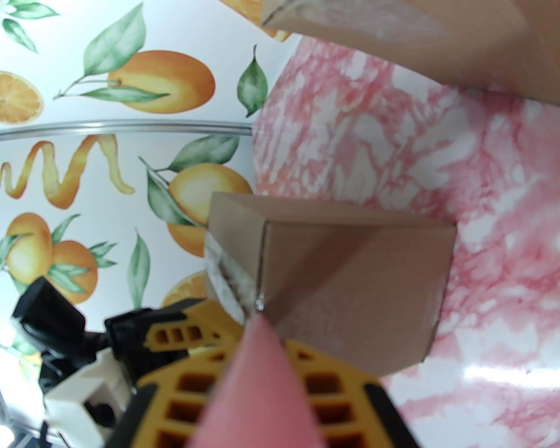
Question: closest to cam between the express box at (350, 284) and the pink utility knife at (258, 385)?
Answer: the pink utility knife

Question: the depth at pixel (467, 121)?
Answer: 17.8 centimetres

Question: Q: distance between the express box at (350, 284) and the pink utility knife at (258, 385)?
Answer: 11.4 centimetres

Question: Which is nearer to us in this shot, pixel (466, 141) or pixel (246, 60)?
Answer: pixel (466, 141)

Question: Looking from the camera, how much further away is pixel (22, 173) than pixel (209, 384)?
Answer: 60.0 centimetres

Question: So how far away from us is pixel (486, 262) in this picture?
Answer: 16.4 centimetres

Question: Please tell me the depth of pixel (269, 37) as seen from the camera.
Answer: 51.2 centimetres

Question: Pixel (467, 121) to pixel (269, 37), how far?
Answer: 46.0 centimetres

